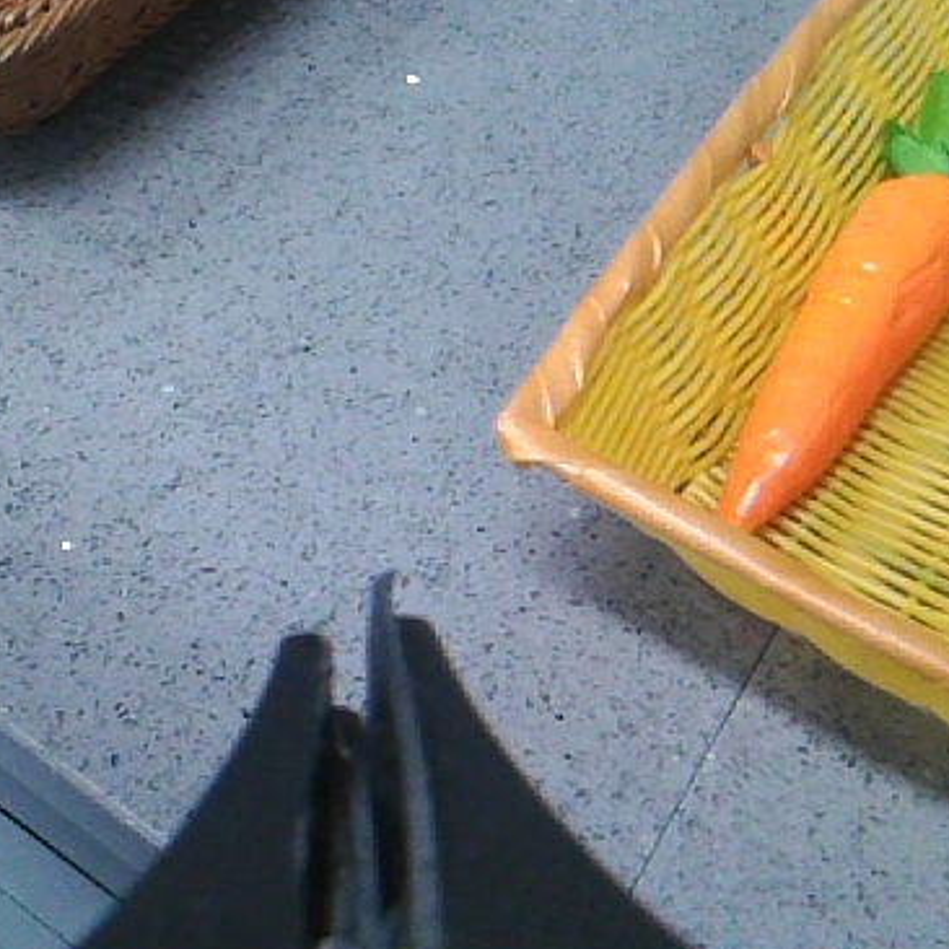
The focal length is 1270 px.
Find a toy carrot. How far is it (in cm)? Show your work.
Position in the image: (890, 278)
Opposite edges: (831, 243), (947, 311)
Apparent size = sqrt((947 - 831)^2 + (311 - 243)^2) = 134 px
True size ≈ 3.8 cm
Distance = focal length * true size / apparent size = 1270 * 3.8 / 134 = 36.0 cm
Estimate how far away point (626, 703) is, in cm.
32.8
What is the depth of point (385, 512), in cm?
37.0
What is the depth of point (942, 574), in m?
0.342
